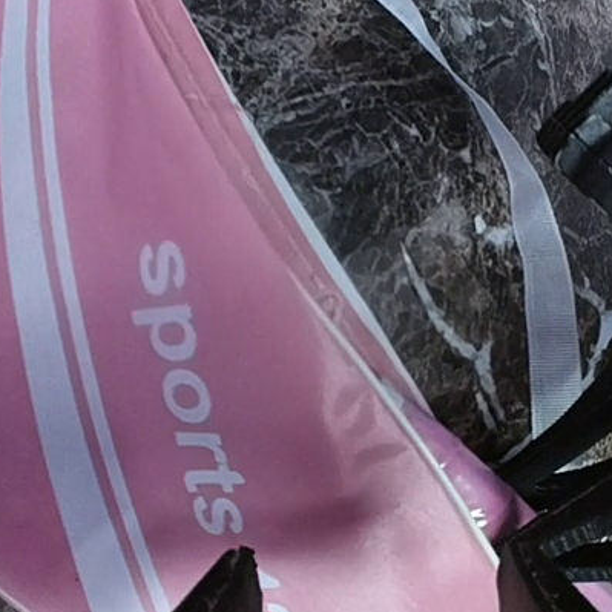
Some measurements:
The end effector reaches the pink bag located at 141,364 with its fingertips after moving 6.0 cm to the left, 2.0 cm up and 4.3 cm forward.
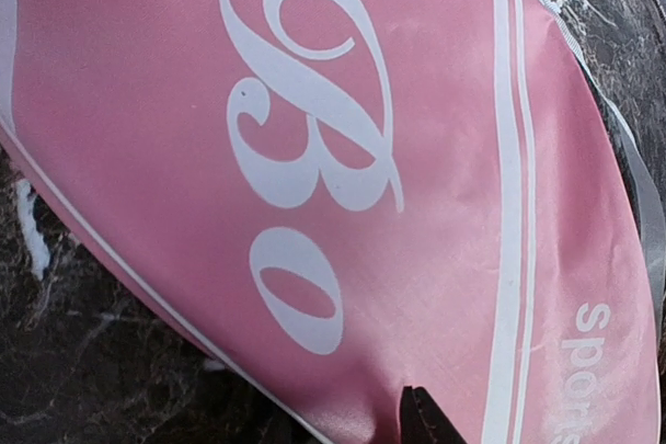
The end effector reaches the pink bag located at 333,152 with its fingertips after moving 0.4 cm to the left, 6.1 cm up and 3.0 cm forward.
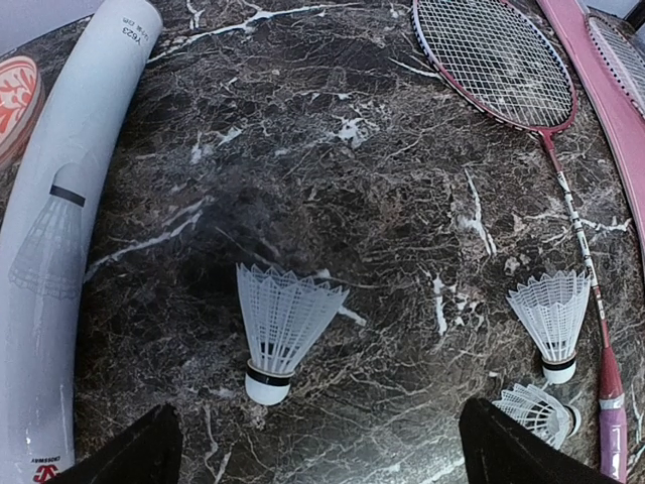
The end effector reaches the racket located at 482,44 with its fingertips after moving 17.6 cm to the right, 16.0 cm up and 29.7 cm forward.
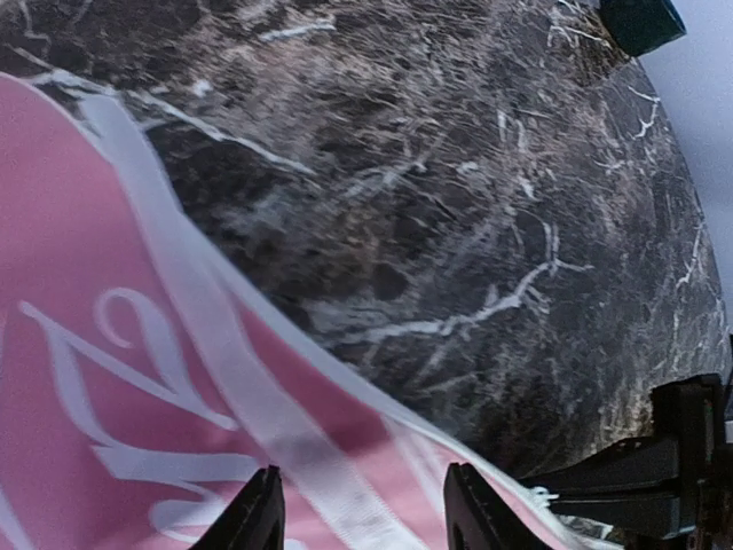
The end effector reaches the pink bag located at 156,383 with its fingertips after moving 6.9 cm to the left, 0.8 cm up and 2.8 cm forward.
